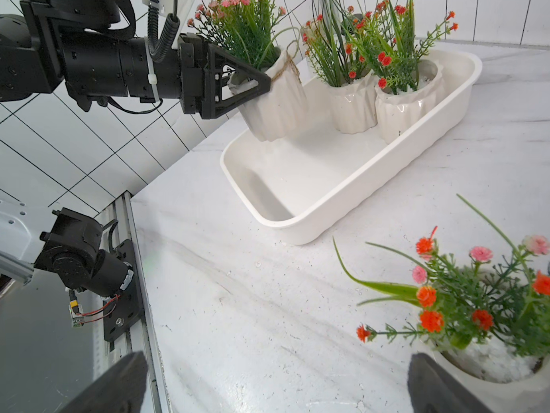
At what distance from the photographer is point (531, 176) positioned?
300mm

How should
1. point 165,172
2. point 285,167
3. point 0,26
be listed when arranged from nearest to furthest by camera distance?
point 0,26, point 285,167, point 165,172

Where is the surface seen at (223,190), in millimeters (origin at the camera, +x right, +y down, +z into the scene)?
(-103, -29, 537)

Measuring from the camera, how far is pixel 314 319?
30.6cm

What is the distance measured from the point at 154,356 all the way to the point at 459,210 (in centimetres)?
43.3

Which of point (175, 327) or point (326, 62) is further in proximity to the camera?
point (326, 62)

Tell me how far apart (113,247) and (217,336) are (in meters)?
0.374

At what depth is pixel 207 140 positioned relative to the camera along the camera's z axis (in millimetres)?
705

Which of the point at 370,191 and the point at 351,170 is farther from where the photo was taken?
the point at 351,170

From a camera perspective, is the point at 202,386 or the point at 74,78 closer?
the point at 74,78

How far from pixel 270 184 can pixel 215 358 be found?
0.273 m

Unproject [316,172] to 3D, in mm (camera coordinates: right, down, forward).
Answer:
(69, -53, 454)

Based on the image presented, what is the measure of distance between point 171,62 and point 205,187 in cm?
30.5

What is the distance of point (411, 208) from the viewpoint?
340 mm

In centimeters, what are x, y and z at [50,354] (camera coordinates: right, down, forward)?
(-39.0, 24.0, 45.8)

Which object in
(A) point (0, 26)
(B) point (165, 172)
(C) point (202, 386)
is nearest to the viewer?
(A) point (0, 26)

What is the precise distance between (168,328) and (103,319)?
15.4cm

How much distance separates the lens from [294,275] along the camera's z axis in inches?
13.90

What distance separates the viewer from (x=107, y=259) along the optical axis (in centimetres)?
44.8

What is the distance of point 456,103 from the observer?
1.122 feet

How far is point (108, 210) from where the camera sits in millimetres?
699

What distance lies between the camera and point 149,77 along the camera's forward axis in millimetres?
287

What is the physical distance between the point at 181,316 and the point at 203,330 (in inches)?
2.04
